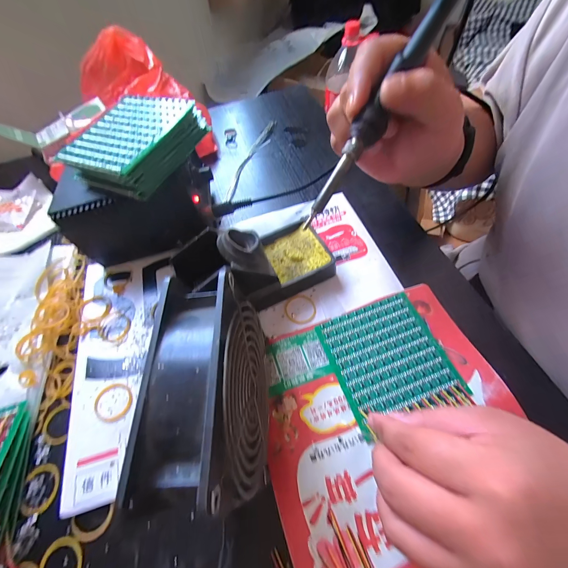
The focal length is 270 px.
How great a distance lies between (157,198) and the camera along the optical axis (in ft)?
0.900

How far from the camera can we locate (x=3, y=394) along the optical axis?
0.815 feet

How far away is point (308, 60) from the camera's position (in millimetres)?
992

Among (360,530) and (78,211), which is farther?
(78,211)

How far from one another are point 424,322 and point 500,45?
1.516 ft

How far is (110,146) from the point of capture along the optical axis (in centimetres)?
23.9

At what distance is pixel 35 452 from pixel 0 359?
0.348ft

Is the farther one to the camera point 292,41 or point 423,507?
point 292,41

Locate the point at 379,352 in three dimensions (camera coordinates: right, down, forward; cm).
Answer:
(8.5, 6.1, 24.4)

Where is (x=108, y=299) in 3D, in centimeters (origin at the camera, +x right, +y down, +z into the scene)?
(-19.4, 1.8, 30.4)

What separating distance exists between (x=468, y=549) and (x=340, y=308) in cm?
18.2

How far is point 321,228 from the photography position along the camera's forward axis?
1.103 ft

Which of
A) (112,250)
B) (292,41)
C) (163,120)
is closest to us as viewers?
(163,120)

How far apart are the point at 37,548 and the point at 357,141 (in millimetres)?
366

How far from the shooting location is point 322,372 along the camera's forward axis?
0.794ft

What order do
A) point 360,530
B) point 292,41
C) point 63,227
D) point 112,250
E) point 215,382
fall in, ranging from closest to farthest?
point 215,382, point 360,530, point 63,227, point 112,250, point 292,41

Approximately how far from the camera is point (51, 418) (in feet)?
0.796

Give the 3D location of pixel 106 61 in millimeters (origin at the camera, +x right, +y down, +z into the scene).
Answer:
(-295, -370, 457)

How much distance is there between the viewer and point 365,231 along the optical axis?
0.323 meters

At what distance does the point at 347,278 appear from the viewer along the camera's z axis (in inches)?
11.55

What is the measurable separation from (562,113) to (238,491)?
0.367 m

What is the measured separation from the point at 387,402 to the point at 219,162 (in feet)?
1.295

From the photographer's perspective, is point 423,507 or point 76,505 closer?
point 423,507
